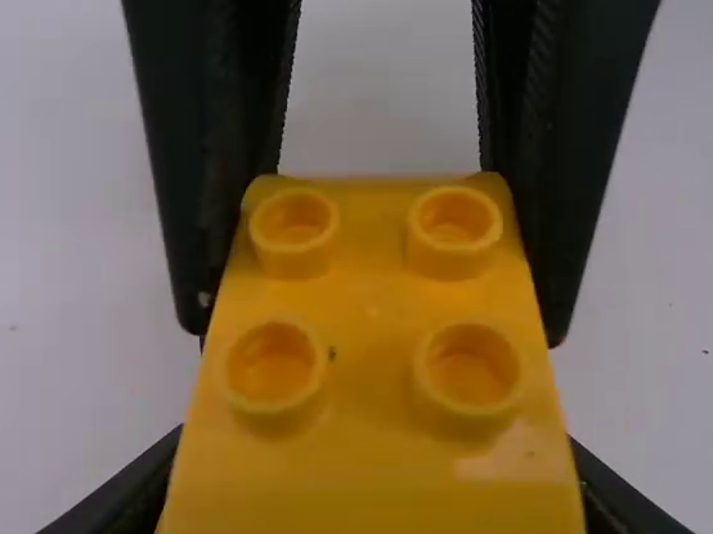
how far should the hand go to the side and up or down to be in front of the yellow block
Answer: Right: 0 cm, up: 3 cm.
